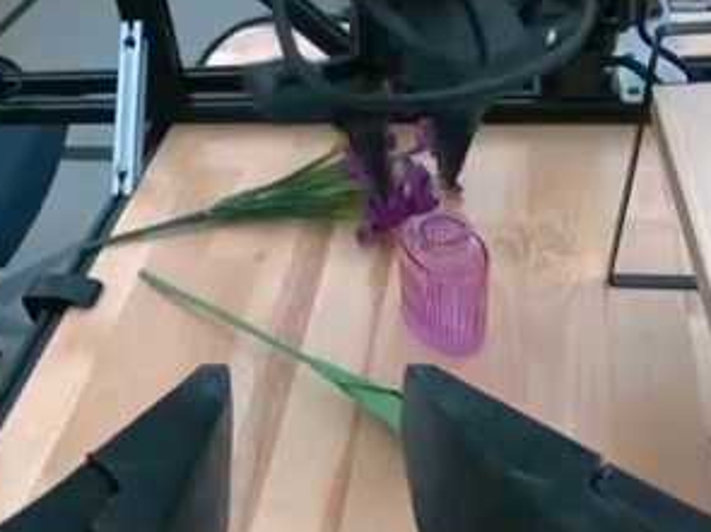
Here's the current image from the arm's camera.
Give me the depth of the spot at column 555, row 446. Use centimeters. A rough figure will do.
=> Its depth is about 8 centimeters.
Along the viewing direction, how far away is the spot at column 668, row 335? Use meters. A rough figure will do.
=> Approximately 0.50 meters.
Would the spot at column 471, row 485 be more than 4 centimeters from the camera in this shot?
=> Yes.
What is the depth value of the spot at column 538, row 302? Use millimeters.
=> It's roughly 529 millimeters from the lens.
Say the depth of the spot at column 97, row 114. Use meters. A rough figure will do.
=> Approximately 0.73 meters.
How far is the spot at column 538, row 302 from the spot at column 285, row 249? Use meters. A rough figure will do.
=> That's roughly 0.18 meters.
